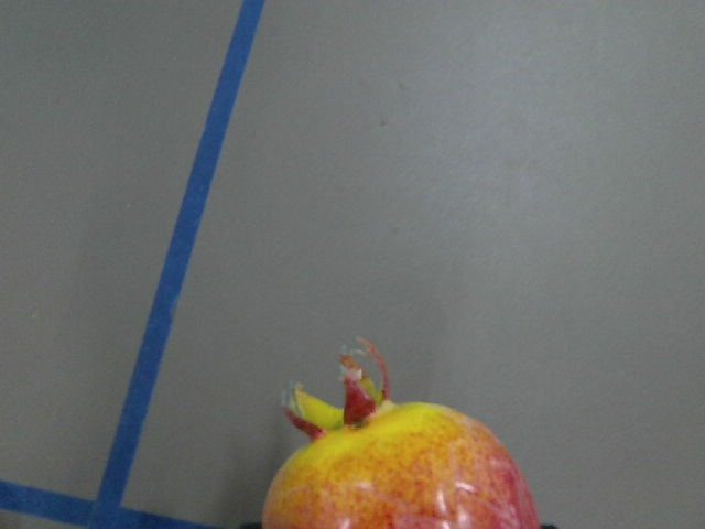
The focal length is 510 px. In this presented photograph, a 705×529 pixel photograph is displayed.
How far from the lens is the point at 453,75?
0.25 meters

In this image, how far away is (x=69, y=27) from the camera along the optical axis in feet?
0.77

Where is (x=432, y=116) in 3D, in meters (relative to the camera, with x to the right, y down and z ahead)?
(0.038, -0.069, 0.241)

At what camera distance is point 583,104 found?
0.819 ft

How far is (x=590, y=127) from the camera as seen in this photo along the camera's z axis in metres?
0.25

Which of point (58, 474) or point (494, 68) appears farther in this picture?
point (494, 68)

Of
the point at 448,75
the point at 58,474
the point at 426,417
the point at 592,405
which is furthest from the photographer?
the point at 448,75

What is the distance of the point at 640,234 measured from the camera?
9.45 inches

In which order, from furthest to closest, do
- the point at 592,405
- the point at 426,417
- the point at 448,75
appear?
1. the point at 448,75
2. the point at 592,405
3. the point at 426,417

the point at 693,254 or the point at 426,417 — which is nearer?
the point at 426,417

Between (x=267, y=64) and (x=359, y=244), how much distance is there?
0.315 feet

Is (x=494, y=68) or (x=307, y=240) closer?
(x=307, y=240)

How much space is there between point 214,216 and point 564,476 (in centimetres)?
18.9

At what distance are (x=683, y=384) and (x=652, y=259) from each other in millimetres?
58

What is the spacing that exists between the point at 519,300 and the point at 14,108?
241 mm

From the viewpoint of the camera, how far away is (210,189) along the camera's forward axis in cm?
22.6

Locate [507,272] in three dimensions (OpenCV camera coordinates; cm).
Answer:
(7.0, 0.5, 23.1)

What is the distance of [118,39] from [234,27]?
0.05 metres

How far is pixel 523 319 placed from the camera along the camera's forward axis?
22.8cm

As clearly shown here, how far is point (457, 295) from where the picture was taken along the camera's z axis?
227 millimetres

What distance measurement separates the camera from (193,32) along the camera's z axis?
0.24 m

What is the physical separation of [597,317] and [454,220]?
0.08m

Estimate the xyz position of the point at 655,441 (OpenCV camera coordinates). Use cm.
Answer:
(13.4, 7.9, 22.4)
